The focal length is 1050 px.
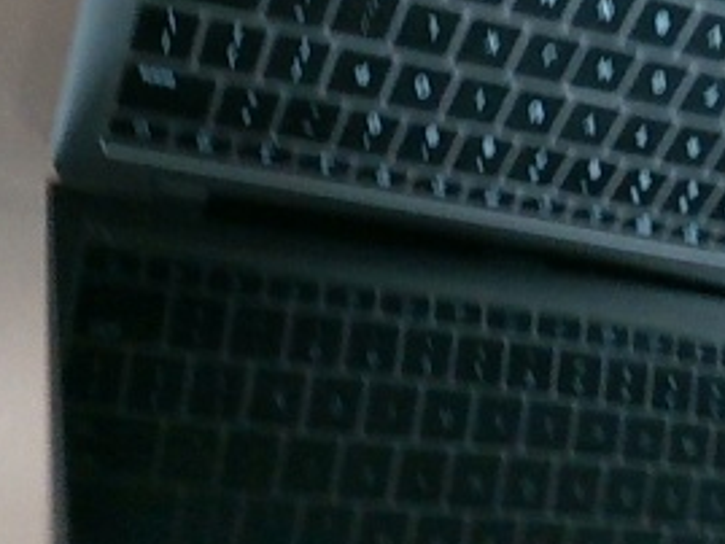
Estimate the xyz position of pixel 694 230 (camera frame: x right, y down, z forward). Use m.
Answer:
(0.112, -0.015, 0.365)

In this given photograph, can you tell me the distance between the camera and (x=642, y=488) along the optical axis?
0.266m

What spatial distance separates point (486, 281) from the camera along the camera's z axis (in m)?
0.337

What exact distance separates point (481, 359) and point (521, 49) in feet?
0.297

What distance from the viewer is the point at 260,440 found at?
23.2 cm

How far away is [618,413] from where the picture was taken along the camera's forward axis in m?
0.293

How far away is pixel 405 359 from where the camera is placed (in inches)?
11.04

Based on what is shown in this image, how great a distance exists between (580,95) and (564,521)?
134 millimetres

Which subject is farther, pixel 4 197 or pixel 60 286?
pixel 4 197

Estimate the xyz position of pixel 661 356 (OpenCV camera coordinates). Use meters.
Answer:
(0.091, 0.025, 0.332)

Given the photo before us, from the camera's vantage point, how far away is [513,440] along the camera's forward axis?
265mm

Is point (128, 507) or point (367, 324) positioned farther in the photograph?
point (367, 324)

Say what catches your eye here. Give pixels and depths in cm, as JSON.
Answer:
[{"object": "dark screen", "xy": [483, 445], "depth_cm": 25.9}]

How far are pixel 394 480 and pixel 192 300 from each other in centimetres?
7.3

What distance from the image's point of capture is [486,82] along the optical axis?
1.016 ft

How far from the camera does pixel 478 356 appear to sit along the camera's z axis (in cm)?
29.4

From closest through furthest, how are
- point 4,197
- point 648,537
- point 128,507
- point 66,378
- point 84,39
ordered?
1. point 128,507
2. point 66,378
3. point 648,537
4. point 84,39
5. point 4,197

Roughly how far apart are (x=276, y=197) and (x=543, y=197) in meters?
0.087
